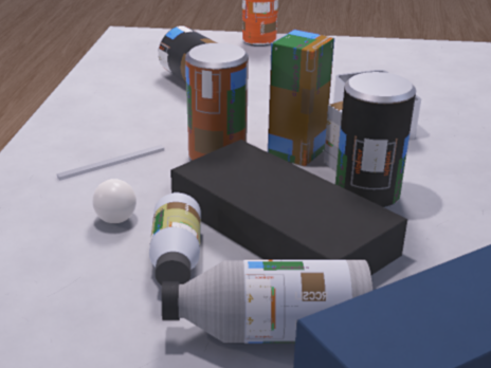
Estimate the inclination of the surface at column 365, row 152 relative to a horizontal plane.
~90°.
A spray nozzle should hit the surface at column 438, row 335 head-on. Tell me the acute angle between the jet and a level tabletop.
~90°.
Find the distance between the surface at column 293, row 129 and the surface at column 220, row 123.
~8.2 centimeters.
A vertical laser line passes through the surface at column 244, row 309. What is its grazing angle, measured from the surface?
~29°.
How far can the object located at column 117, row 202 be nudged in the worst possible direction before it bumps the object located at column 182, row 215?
~2.5 centimeters.
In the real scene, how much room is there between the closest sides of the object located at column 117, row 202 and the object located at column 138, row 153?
~8.3 centimeters.
